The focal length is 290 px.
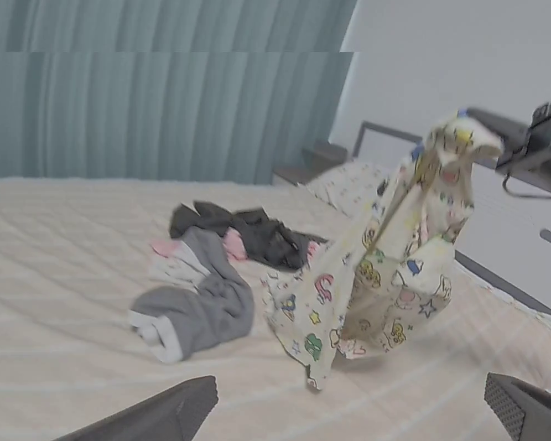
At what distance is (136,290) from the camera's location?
1.969 feet

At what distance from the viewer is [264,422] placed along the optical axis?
0.367m

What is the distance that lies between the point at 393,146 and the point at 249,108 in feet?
2.773

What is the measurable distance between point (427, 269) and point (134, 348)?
18.74 inches

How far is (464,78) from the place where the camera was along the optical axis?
106.4cm

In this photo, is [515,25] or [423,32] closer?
[515,25]

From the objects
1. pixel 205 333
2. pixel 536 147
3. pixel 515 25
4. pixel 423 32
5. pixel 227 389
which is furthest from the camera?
pixel 423 32

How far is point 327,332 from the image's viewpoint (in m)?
0.389

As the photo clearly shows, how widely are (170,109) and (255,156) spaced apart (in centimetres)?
57.7

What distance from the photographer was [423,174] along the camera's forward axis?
283 mm

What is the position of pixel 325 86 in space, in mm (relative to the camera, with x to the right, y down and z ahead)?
(302, -900, 1811)

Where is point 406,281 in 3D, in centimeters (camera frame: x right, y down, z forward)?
(14.2, 6.8, 28.6)

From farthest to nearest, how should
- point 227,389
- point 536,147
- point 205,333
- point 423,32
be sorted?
point 423,32
point 205,333
point 227,389
point 536,147

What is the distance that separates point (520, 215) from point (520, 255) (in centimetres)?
15.9

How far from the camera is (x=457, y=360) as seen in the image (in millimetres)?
498

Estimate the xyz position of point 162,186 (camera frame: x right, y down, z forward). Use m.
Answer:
(-0.489, -0.145, 1.237)

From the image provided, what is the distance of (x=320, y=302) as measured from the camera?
0.407m

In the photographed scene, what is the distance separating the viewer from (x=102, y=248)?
0.718 meters

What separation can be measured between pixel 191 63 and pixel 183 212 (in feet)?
3.188

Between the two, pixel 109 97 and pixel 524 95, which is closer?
pixel 524 95

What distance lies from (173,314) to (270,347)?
0.183 meters

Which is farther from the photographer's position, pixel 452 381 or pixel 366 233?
pixel 452 381

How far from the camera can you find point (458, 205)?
0.275 metres
